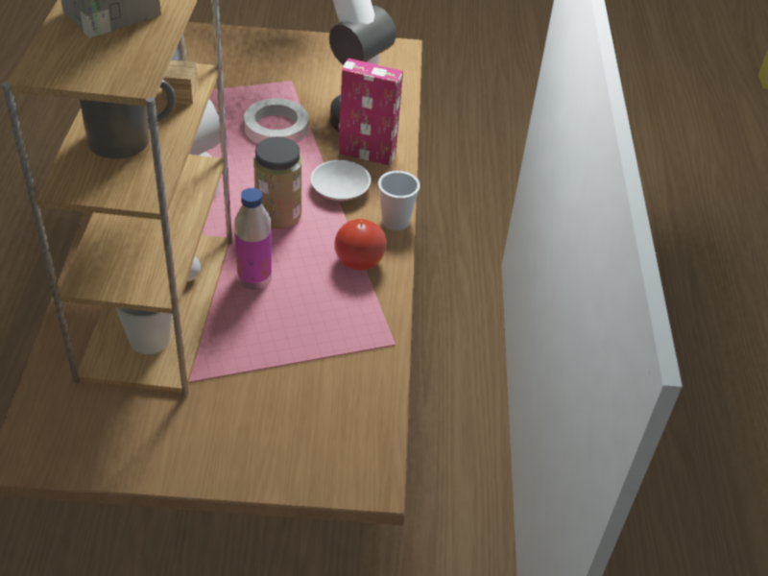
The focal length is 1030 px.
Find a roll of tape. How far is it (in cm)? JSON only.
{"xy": [276, 109], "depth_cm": 185.7}
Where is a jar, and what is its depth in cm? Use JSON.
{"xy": [279, 180], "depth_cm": 157.5}
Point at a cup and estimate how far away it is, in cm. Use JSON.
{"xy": [397, 199], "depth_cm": 161.2}
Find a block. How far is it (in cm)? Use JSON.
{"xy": [181, 81], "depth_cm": 130.3}
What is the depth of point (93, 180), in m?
1.210
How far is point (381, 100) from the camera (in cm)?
169.7
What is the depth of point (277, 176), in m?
1.569
